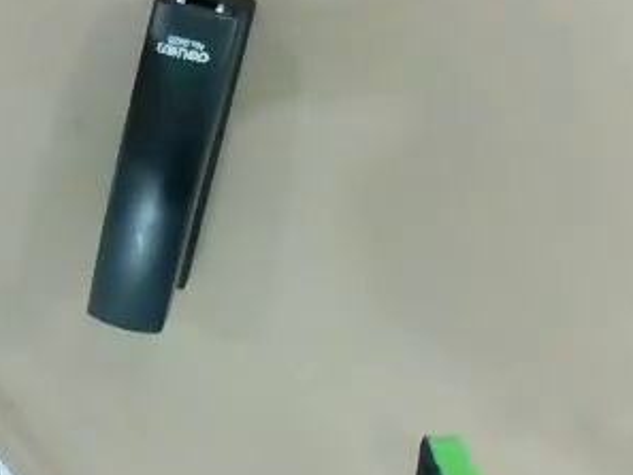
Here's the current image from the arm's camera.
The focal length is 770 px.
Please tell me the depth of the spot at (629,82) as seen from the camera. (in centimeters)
approx. 26.6 cm
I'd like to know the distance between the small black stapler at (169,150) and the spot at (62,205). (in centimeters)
approx. 8.0 cm
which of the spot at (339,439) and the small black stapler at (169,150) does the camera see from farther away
the spot at (339,439)
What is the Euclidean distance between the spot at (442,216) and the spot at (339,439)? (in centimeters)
approx. 11.8 cm
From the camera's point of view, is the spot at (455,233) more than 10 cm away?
yep
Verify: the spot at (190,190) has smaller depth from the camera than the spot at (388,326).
yep
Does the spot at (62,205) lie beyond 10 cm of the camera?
yep
